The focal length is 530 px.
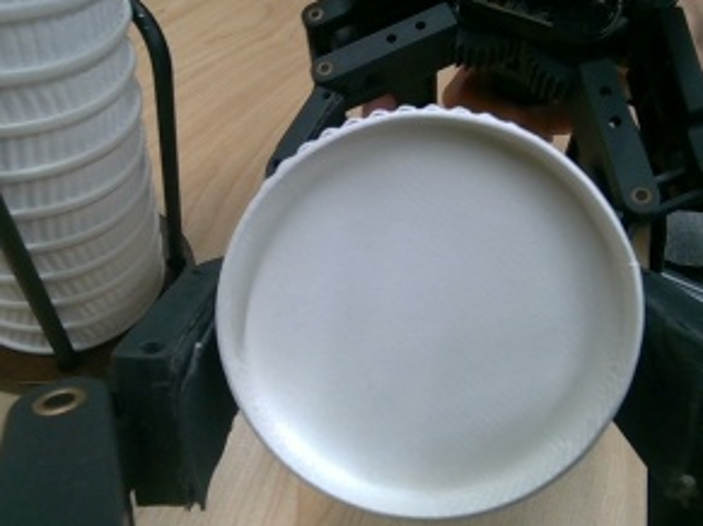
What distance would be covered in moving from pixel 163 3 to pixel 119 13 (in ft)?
1.128

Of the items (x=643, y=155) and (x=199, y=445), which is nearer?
(x=199, y=445)

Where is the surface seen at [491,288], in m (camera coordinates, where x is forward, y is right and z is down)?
(0.075, 0.020, 0.004)

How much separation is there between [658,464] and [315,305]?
54 millimetres

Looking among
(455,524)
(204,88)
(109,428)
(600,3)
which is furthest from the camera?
(204,88)

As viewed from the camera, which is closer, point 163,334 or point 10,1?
point 163,334

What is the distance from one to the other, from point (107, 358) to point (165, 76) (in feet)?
0.371

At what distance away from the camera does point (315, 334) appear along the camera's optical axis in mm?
77

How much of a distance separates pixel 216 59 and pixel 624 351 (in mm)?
396

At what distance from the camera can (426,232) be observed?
0.075m

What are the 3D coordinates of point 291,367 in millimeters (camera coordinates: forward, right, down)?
(78, -9, 16)

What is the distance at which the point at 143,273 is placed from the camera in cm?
21.3

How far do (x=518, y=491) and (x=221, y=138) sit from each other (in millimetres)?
307

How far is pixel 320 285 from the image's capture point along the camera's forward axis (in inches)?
3.03

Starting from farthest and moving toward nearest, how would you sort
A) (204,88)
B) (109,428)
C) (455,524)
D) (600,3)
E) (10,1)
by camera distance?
1. (204,88)
2. (455,524)
3. (600,3)
4. (10,1)
5. (109,428)

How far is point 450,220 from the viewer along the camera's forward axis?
0.245 feet

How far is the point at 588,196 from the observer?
0.071 meters

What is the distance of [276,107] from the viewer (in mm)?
372

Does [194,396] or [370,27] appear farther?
[370,27]

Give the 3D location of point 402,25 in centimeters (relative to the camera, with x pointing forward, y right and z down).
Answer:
(16.0, 1.6, -7.3)

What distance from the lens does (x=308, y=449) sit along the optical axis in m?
0.078

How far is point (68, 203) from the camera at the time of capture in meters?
0.162

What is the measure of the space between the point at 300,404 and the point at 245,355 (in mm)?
11
